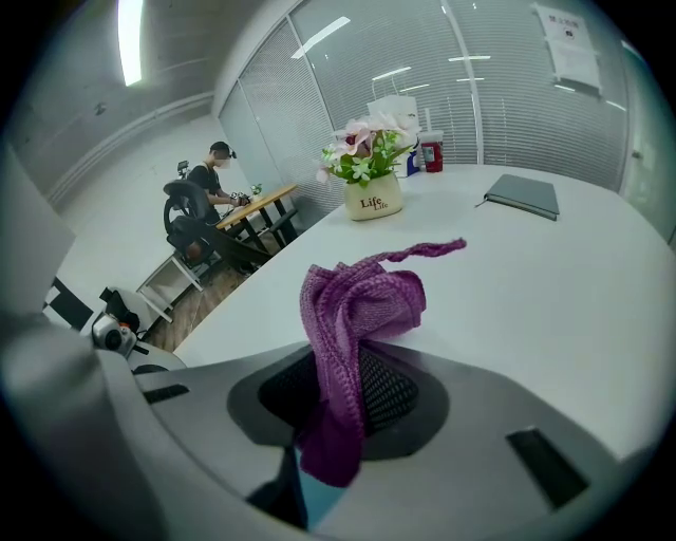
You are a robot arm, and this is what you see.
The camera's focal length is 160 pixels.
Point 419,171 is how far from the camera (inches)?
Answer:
20.9 in
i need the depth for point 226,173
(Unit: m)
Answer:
2.347 m
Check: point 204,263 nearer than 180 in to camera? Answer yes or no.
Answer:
Yes
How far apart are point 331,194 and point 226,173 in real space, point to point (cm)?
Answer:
226.6 cm
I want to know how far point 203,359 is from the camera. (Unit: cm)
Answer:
16.8 cm
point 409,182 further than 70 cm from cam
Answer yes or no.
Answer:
No
